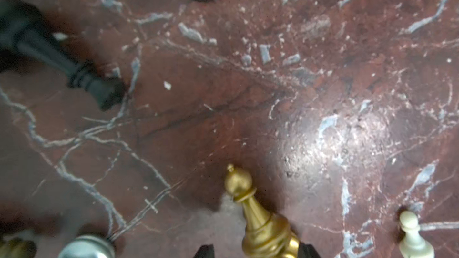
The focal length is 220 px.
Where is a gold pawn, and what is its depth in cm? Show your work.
Position in the image: (270, 240)
Opposite edges: (246, 254), (292, 231)
Size in pixels = √((292 - 246)² + (254 - 231)²) = 51 px
Physical size ≈ 2.4 cm
Depth = focal length × physical size / size in pixels = 220 × 2.4 / 51 = 10.4 cm
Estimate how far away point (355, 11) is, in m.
0.091
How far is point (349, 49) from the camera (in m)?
0.096
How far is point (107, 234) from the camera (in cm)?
11.4
